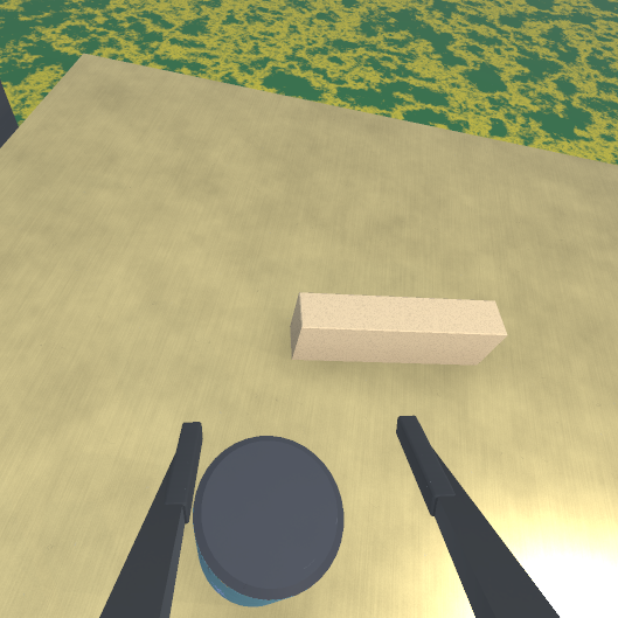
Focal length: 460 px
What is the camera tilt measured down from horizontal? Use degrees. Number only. 54
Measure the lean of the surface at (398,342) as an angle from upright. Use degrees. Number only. 0
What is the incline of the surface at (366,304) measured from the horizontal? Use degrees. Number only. 0
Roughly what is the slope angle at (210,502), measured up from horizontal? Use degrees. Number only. 0
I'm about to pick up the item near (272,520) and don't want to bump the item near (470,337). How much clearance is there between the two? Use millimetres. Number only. 105
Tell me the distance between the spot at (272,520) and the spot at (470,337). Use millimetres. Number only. 229
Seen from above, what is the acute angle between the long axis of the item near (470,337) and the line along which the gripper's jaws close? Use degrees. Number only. 0
